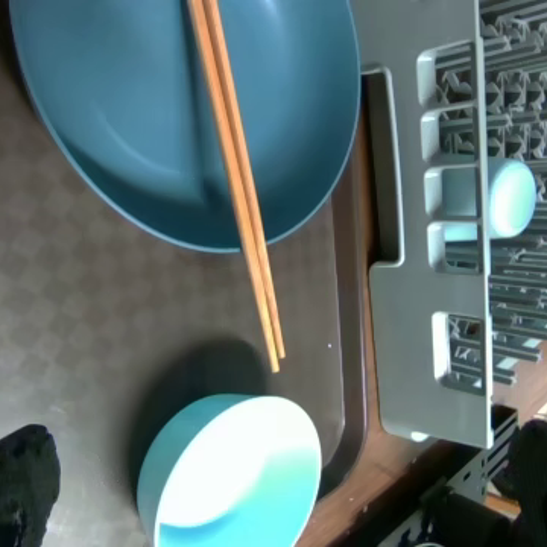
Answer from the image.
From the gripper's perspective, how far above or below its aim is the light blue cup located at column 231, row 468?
0.192 meters down
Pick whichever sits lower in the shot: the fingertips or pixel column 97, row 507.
pixel column 97, row 507
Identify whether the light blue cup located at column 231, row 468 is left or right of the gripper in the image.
left
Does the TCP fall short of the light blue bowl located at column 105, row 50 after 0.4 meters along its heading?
no
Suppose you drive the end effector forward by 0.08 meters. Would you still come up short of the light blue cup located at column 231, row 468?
yes
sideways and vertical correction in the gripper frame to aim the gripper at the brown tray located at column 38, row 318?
0.119 meters left and 0.054 meters down
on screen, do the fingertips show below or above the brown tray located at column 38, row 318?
below
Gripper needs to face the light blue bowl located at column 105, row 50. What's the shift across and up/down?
0.089 meters left and 0.064 meters up
